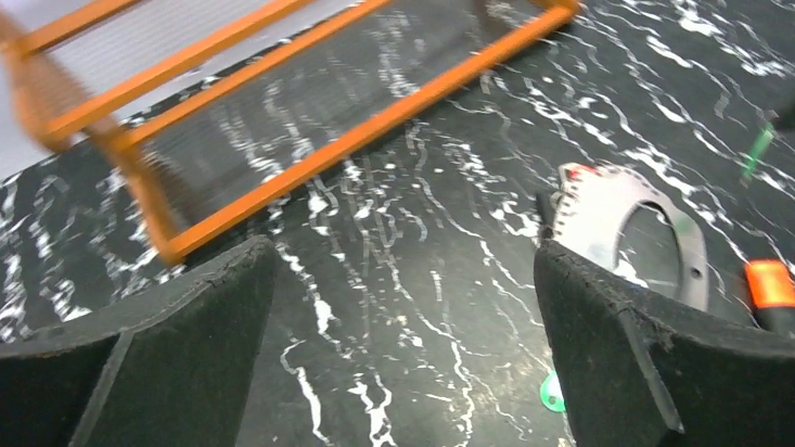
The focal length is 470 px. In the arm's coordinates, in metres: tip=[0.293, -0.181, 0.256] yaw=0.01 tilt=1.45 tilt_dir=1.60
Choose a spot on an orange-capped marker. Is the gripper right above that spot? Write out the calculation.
Orange-capped marker: pixel (776, 299)
Where the gripper would land: (453, 388)
Gap right in the picture ≈ 0.231 m
Gap up in the picture ≈ 0.047 m
Picture right, in the arm's axes = (cos(yaw), sin(yaw)) = (cos(0.01), sin(0.01)) = (1.000, 0.010)
Picture up, in the arm's axes = (-sin(yaw), cos(yaw)) = (-0.010, 1.000)
Move = gap right * picture right + gap up * picture up = 0.231 * (1.000, 0.010) + 0.047 * (-0.010, 1.000) = (0.231, 0.049) m
Target = tip + move = (0.293, -0.181) + (0.231, 0.049) = (0.524, -0.132) m
Length of the move = sqrt(0.231^2 + 0.049^2) = 0.236 m
Lined up (within 0.02 m)? 0.236 >= 0.02, so no
